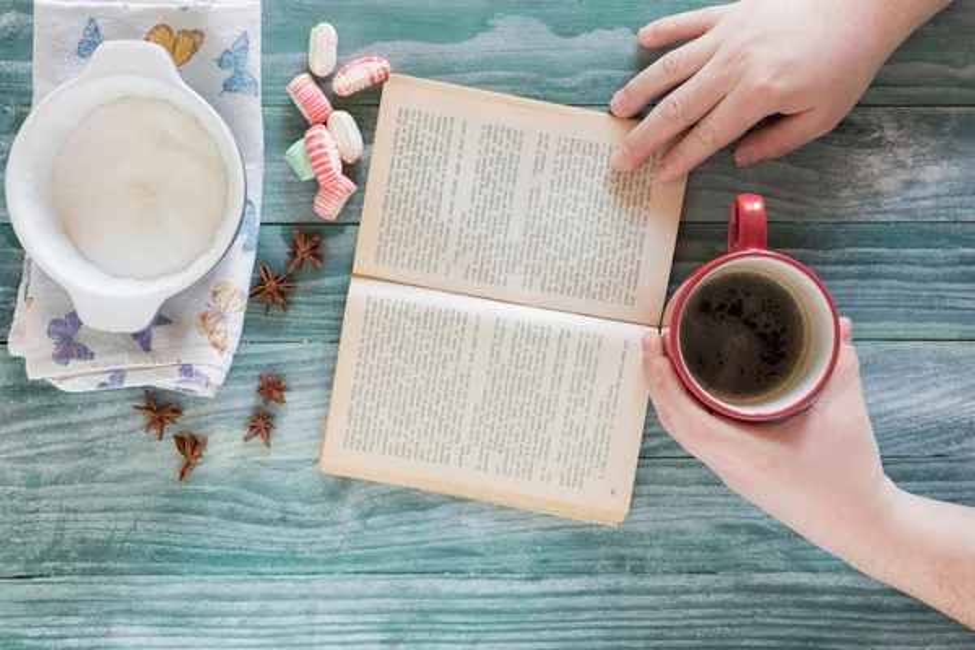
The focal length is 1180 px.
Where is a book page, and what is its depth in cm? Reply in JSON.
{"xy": [514, 205], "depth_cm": 67.6}
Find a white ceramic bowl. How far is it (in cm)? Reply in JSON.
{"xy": [39, 184], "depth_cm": 62.6}
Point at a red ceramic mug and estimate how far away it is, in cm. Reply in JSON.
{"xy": [790, 280], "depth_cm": 60.6}
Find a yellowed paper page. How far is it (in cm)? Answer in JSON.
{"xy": [486, 402], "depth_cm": 68.1}
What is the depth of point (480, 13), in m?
0.674
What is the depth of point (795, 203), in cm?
68.2
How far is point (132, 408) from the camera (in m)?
0.685
